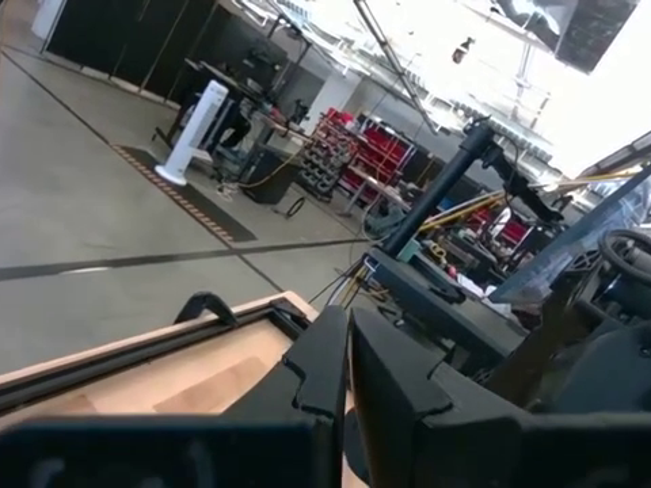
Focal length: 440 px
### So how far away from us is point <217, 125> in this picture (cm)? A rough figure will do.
About 397 cm.

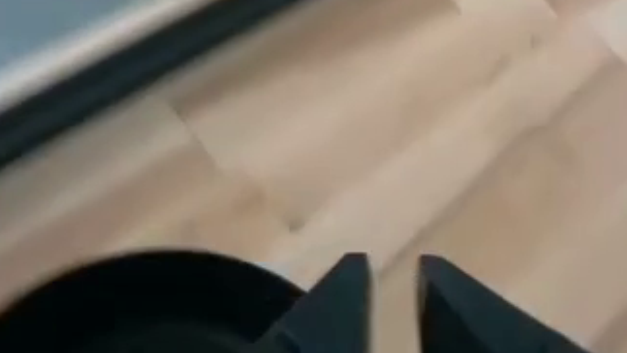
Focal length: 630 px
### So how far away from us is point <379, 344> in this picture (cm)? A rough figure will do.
About 28 cm.

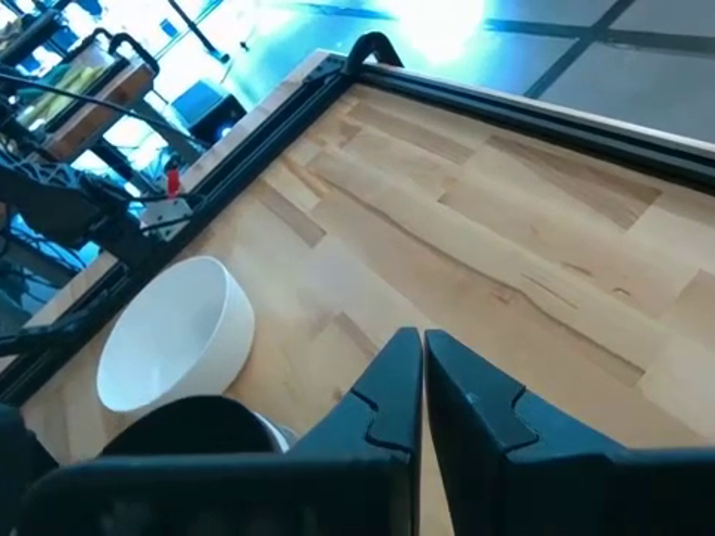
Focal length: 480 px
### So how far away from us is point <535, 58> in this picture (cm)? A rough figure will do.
About 191 cm.

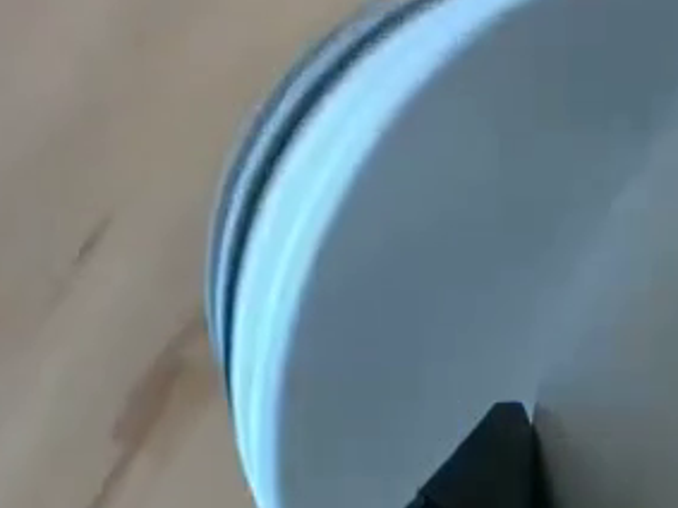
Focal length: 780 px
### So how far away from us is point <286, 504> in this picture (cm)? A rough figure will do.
About 12 cm.

